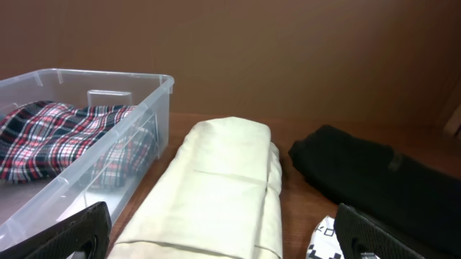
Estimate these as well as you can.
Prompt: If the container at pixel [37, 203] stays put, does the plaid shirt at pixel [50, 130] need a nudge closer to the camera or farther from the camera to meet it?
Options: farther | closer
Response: closer

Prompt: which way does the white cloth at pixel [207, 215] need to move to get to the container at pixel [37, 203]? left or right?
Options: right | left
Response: left

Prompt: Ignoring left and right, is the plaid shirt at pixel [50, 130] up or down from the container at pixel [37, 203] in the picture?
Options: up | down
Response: up

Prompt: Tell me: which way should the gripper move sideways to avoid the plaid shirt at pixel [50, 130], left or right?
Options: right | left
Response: right

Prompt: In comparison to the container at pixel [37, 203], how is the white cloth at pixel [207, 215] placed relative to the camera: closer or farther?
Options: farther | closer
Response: farther

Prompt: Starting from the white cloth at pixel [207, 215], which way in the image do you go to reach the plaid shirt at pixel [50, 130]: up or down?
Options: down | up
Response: up

